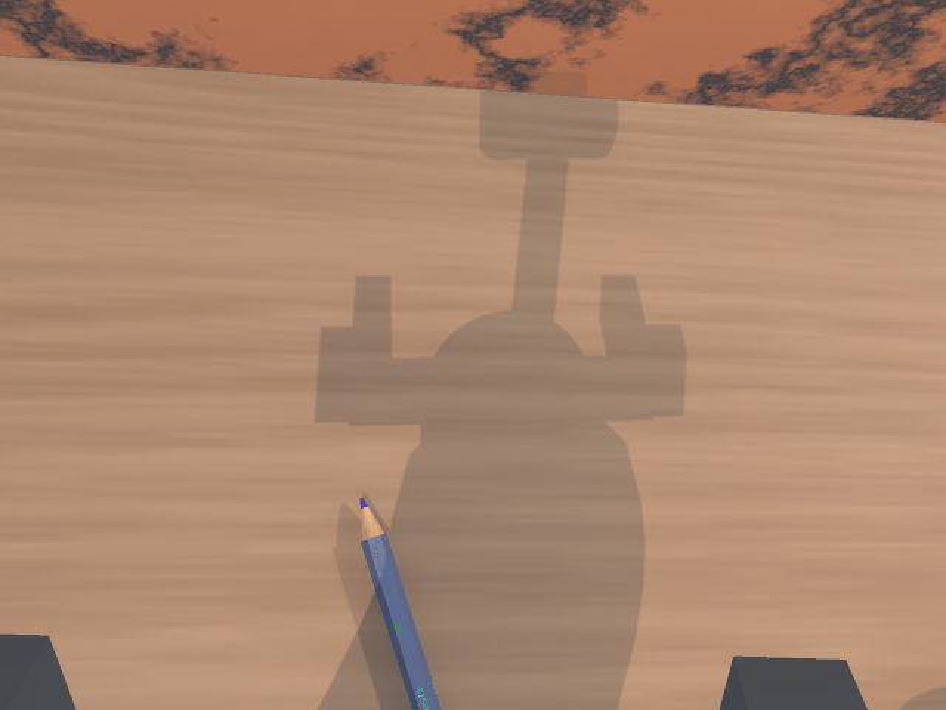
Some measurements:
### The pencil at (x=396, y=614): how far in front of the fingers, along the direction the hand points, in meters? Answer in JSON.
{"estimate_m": 0.158}

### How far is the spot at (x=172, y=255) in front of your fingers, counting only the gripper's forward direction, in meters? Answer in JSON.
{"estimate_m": 0.251}

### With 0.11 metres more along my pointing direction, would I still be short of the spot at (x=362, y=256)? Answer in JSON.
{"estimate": true}

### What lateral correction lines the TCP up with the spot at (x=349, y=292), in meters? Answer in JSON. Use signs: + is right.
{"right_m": -0.050}

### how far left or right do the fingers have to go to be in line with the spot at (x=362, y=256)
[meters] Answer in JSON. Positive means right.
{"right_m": -0.045}

